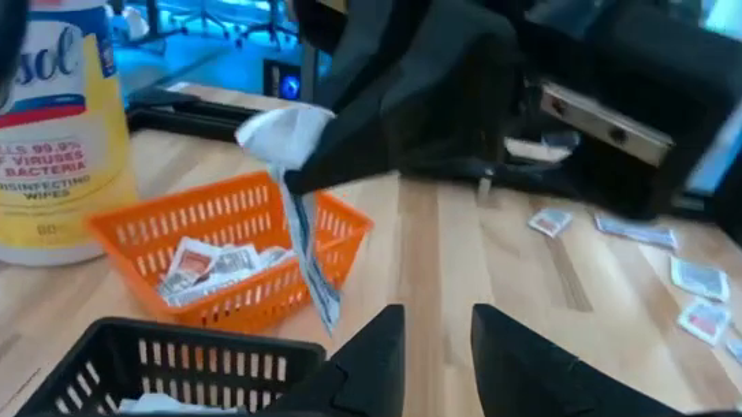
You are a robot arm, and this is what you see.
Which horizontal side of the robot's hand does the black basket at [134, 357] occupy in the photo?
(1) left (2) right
1

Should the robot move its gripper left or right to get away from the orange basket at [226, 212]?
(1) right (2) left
1

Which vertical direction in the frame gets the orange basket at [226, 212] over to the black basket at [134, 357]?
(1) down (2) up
1

